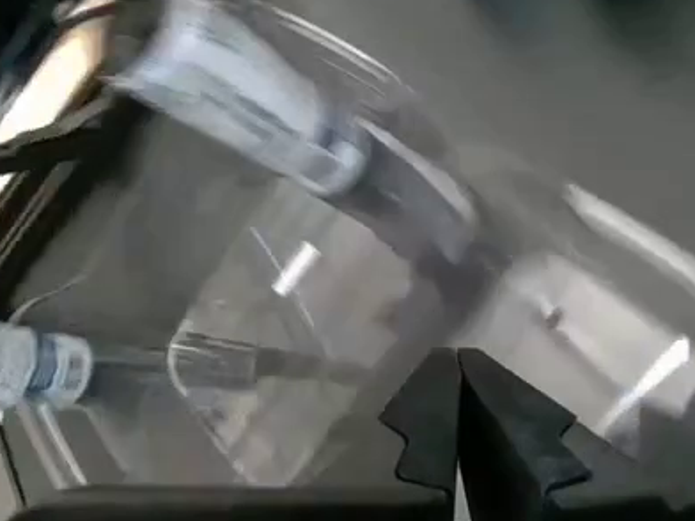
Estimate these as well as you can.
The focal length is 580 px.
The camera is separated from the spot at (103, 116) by 517 millimeters.
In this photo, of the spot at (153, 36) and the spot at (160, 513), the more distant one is the spot at (153, 36).
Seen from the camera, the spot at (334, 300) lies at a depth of 367 millimeters.
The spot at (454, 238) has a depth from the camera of 332 millimeters.
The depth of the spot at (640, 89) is 294 millimeters.
